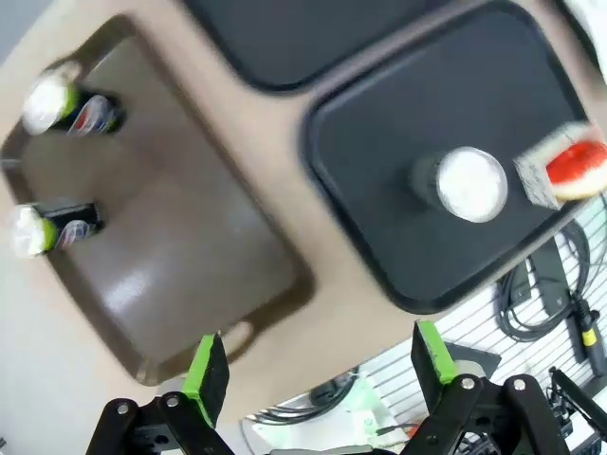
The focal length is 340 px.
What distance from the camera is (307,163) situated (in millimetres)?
341

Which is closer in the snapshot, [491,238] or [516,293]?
[491,238]

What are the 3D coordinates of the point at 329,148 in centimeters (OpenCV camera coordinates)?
(2.0, -9.8, 33.8)

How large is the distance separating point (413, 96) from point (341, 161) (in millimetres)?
105

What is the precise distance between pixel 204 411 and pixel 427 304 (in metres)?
0.327

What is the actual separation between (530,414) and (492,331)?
1.885ft

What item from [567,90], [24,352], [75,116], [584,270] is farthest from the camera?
[584,270]

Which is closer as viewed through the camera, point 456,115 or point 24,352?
point 456,115

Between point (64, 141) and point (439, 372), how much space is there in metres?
0.449

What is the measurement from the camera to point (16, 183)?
13.14 inches

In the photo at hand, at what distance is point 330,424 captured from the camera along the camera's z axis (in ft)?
1.810

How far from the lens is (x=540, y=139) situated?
331 mm

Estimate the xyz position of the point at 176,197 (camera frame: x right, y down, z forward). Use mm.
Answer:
(-145, -52, 351)

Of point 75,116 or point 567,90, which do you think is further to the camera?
point 567,90

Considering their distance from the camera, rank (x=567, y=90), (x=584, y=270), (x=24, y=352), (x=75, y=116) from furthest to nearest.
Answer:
(x=584, y=270)
(x=24, y=352)
(x=567, y=90)
(x=75, y=116)

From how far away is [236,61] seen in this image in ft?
1.033

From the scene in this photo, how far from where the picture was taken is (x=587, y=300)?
0.552 m

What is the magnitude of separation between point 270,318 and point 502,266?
278 millimetres

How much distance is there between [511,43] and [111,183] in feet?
1.628

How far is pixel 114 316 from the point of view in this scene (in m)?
0.390

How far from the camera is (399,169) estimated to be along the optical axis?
34.3 cm

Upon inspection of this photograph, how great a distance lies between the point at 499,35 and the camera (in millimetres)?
301

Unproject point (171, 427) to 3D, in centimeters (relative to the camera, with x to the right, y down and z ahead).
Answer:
(-3.9, 5.0, 8.1)
